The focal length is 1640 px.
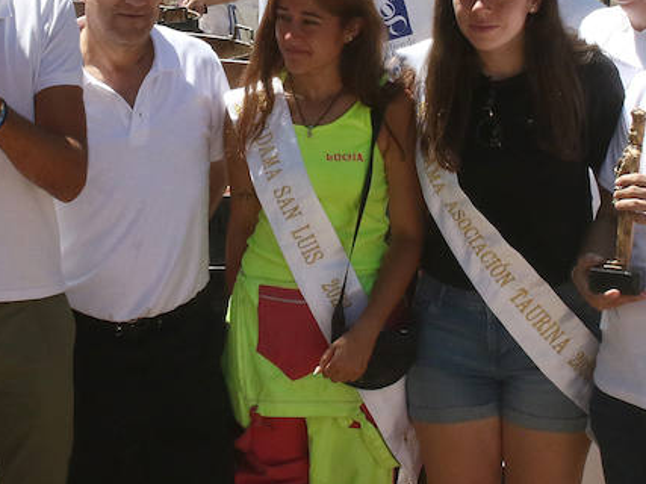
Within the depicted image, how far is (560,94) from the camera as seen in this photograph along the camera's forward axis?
11.7 feet

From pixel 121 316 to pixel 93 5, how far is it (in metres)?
0.72

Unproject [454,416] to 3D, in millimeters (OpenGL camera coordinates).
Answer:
(286, -383, -3631)

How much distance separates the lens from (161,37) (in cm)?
389

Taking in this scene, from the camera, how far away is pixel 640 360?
342cm

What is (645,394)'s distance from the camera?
340cm

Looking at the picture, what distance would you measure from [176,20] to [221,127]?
9.71ft

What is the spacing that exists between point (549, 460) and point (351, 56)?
1.00 metres

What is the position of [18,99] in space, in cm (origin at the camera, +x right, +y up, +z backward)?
(-66, 31, -354)

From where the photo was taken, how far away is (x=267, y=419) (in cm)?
381

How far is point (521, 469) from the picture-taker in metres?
3.64

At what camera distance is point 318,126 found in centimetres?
373

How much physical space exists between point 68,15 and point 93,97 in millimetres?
242

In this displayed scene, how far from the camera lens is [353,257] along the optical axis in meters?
3.74

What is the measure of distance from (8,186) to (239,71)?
1761 millimetres

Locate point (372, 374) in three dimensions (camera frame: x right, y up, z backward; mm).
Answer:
(109, -294, -3664)

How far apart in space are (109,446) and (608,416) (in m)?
1.16

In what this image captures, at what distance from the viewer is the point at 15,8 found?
141 inches
